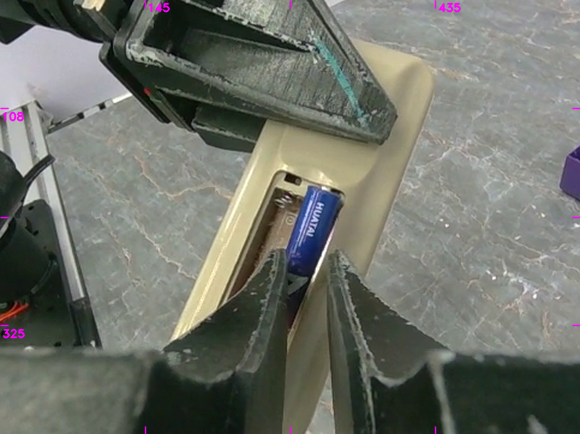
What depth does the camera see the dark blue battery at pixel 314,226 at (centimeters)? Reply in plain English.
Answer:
From the look of it, the dark blue battery at pixel 314,226 is 15.2 cm from the camera.
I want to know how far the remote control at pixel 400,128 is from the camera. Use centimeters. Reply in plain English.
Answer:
The remote control at pixel 400,128 lies at roughly 16.2 cm from the camera.
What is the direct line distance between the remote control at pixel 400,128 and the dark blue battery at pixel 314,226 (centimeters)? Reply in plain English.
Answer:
The remote control at pixel 400,128 and the dark blue battery at pixel 314,226 sit about 4.3 cm from each other.
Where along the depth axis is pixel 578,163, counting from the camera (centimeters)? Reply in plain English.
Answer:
The estimated depth of pixel 578,163 from the camera is 38.9 cm.
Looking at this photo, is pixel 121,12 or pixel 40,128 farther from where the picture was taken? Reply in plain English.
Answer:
Of the pair pixel 121,12 and pixel 40,128, the one farther out is pixel 40,128.
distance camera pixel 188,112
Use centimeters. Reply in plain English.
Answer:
From the viewpoint of this photo, pixel 188,112 is 19.4 cm away.
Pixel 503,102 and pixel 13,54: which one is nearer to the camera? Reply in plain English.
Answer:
Weighing pixel 503,102 against pixel 13,54 for camera distance, the nearer is pixel 503,102.
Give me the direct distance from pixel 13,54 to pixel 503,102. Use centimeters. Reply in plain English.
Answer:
The real-world distance between pixel 13,54 and pixel 503,102 is approximately 57.9 cm.
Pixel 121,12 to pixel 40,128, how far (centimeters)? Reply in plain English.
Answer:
Pixel 121,12 and pixel 40,128 sit about 55.8 cm from each other.
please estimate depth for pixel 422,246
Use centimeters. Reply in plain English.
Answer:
The camera is separated from pixel 422,246 by 42.0 cm.
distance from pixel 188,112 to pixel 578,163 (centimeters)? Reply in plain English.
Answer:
In the real scene, pixel 188,112 and pixel 578,163 are separated by 32.6 cm, point to point.
